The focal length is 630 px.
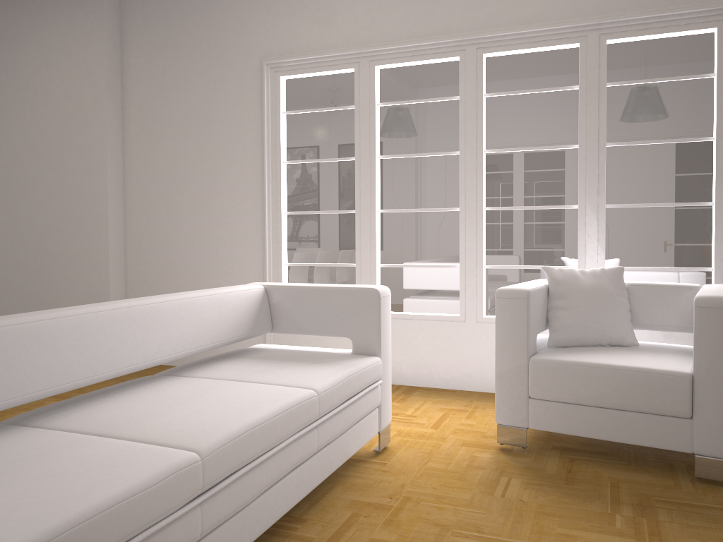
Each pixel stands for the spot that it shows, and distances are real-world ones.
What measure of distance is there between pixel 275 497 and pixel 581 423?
1.62m

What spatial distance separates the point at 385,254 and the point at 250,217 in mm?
1177

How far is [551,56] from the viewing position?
4.24 m

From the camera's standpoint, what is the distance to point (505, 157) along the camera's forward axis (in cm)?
437

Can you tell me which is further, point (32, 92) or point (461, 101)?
point (32, 92)

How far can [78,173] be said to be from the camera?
5.49 m

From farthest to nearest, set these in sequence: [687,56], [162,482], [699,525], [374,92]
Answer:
[374,92]
[687,56]
[699,525]
[162,482]

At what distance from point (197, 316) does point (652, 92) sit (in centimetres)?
317

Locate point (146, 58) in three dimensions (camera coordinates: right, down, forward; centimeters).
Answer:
(-186, -172, 540)

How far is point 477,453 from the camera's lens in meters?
3.18

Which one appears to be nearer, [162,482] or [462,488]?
[162,482]

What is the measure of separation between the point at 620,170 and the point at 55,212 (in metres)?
4.69

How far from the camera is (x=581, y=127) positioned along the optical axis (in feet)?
13.6

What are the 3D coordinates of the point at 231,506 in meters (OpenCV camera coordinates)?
(-0.39, 0.74, 1.87)

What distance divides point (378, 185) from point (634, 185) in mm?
1775

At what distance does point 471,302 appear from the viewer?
4.44 metres

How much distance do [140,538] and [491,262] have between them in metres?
3.33

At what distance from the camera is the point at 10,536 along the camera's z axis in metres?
1.24

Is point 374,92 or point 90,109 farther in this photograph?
point 90,109

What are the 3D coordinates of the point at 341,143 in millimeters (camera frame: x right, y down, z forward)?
(-155, -880, 4820)

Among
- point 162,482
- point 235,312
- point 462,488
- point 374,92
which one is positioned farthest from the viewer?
point 374,92

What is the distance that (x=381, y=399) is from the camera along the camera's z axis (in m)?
3.15

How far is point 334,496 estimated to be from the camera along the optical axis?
267 cm
